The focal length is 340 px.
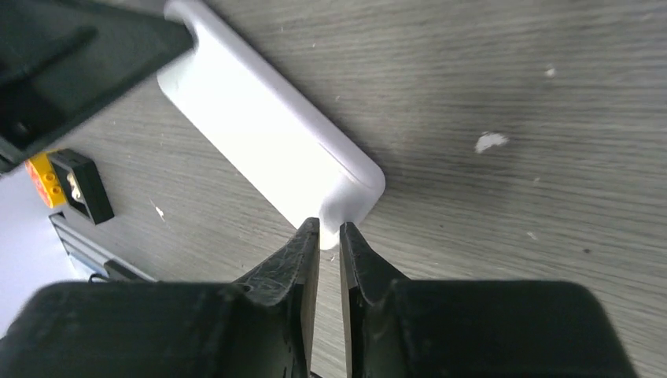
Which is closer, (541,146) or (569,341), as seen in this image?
(569,341)

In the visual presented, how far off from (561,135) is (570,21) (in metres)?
0.03

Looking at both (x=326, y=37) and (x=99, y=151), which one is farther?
(x=99, y=151)

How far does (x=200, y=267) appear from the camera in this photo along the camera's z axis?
0.975ft

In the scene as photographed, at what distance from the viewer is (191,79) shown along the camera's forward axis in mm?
173

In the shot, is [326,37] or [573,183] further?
[326,37]

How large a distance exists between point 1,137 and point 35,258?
616 mm

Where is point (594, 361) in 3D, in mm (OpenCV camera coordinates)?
(23, 15, 30)

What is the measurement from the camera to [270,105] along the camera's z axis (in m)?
0.15

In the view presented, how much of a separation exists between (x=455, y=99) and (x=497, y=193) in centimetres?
3.7

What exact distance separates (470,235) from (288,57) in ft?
0.36

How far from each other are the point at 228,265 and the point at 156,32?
17.6 centimetres

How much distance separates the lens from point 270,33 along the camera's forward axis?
15.1cm

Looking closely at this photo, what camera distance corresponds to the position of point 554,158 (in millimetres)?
107

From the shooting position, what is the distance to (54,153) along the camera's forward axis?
368 mm

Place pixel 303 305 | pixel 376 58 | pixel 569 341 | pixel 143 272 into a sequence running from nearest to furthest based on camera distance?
1. pixel 569 341
2. pixel 303 305
3. pixel 376 58
4. pixel 143 272

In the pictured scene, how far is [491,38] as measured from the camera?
10.4 cm

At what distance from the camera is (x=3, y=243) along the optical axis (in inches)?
20.94

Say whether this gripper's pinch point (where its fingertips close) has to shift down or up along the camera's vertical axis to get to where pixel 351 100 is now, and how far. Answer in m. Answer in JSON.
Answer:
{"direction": "up", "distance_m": 0.054}

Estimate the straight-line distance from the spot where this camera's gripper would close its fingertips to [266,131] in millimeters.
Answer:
52

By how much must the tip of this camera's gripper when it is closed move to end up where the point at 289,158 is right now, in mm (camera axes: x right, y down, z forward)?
(-17, -31, 3)

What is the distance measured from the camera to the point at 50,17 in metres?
0.12

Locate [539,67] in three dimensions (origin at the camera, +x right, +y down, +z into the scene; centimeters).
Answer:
(6.0, -3.6, 10.0)

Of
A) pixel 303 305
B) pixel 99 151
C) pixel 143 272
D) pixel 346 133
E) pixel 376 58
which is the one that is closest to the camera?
pixel 303 305

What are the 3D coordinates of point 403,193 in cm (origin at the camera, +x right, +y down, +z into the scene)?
(2.9, 0.1, 14.5)

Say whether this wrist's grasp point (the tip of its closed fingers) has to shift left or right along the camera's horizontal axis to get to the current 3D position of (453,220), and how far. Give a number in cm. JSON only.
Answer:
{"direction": "right", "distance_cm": 5.0}

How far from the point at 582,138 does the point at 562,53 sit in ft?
0.09
